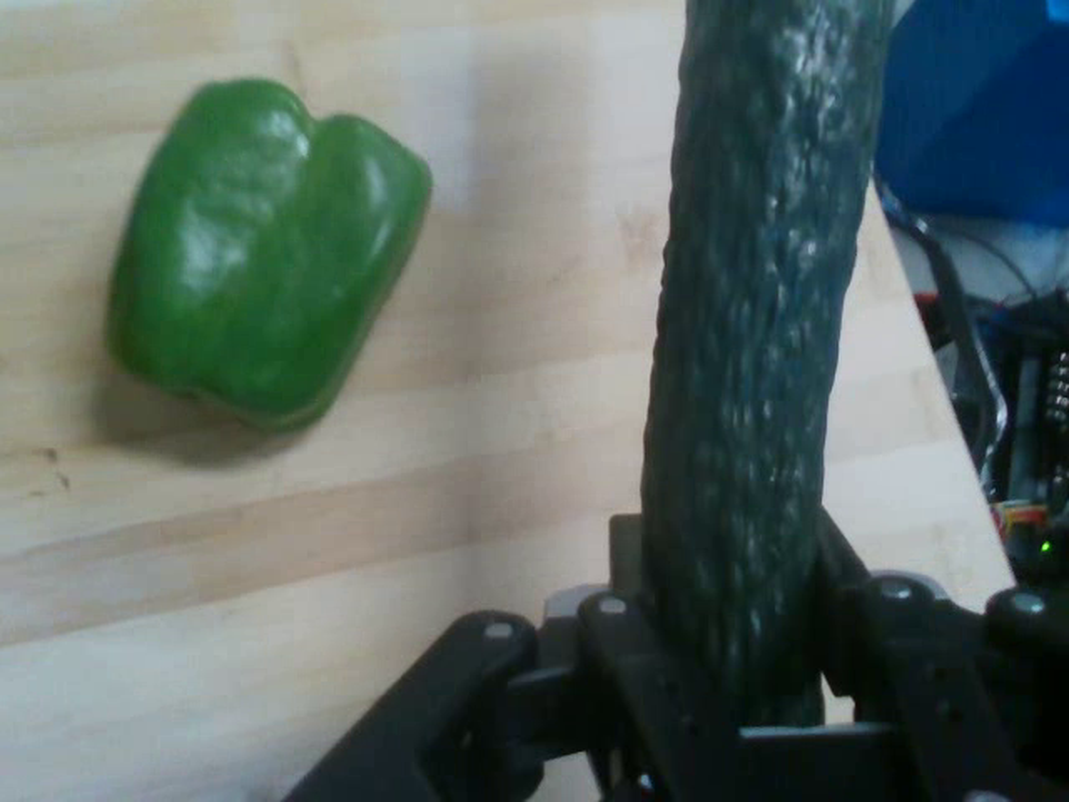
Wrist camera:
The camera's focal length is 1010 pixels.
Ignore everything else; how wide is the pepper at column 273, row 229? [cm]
About 6.3 cm
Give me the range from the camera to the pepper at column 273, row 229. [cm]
About 25.0 cm
